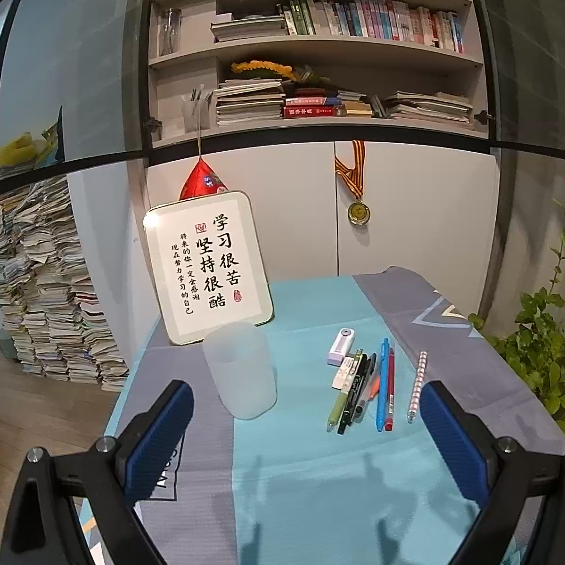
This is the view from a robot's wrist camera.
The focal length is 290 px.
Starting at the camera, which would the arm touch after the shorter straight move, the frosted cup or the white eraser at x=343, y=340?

the frosted cup

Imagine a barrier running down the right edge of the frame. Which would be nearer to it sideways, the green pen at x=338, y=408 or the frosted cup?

the green pen

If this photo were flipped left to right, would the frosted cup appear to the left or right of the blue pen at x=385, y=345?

right

